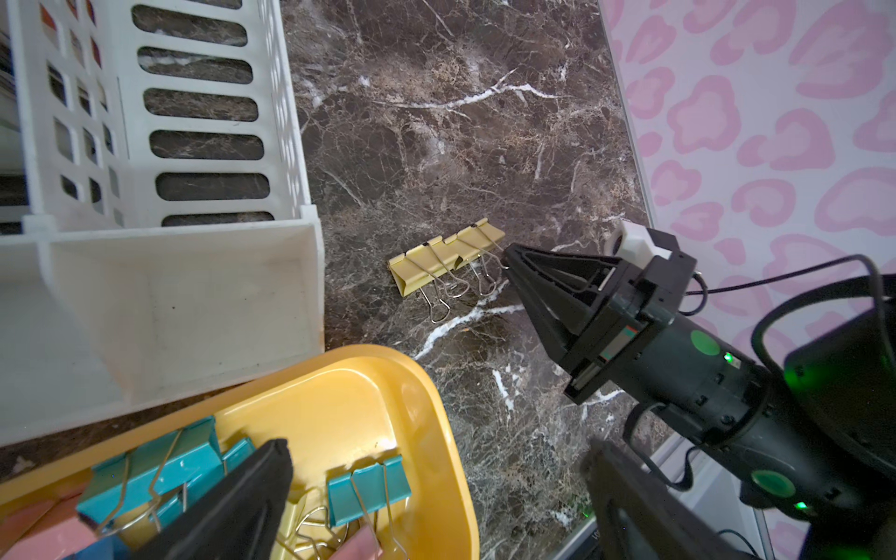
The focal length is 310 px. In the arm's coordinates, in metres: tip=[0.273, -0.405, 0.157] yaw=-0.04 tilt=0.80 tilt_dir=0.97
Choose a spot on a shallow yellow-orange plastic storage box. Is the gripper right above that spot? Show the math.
Shallow yellow-orange plastic storage box: pixel (353, 405)
Where the gripper would land: (341, 393)
Offset right in the picture: about 0.008 m
Offset up in the picture: about -0.008 m
Picture right, in the arm's axes = (cos(yaw), sin(yaw)) = (cos(-0.04), sin(-0.04)) = (0.999, -0.040)
Picture up, in the arm's axes = (-sin(yaw), cos(yaw)) = (0.040, 0.999)
Move = offset right * picture right + offset up * picture up = 0.008 * (0.999, -0.040) + (-0.008) * (0.040, 0.999) = (0.008, -0.008) m
Target = tip + move = (0.273, -0.405) + (0.008, -0.008) = (0.281, -0.413) m
Distance to move = sqrt(0.008^2 + (-0.008)^2) = 0.011 m
Lined up (within 0.02 m)? 0.011 < 0.02, so yes
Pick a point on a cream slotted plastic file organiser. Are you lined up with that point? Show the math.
Cream slotted plastic file organiser: pixel (147, 316)
Where the gripper would land: (341, 393)
Offset right in the picture: about -0.105 m
Offset up in the picture: about 0.046 m
Picture right, in the arm's axes = (cos(yaw), sin(yaw)) = (cos(-0.04), sin(-0.04)) = (0.999, -0.040)
Picture up, in the arm's axes = (-sin(yaw), cos(yaw)) = (0.040, 0.999)
Move = offset right * picture right + offset up * picture up = -0.105 * (0.999, -0.040) + 0.046 * (0.040, 0.999) = (-0.103, 0.050) m
Target = tip + move = (0.273, -0.405) + (-0.103, 0.050) = (0.170, -0.355) m
Distance to move = sqrt((-0.103)^2 + 0.050^2) = 0.114 m
Lined up (within 0.02 m)? 0.114 >= 0.02, so no
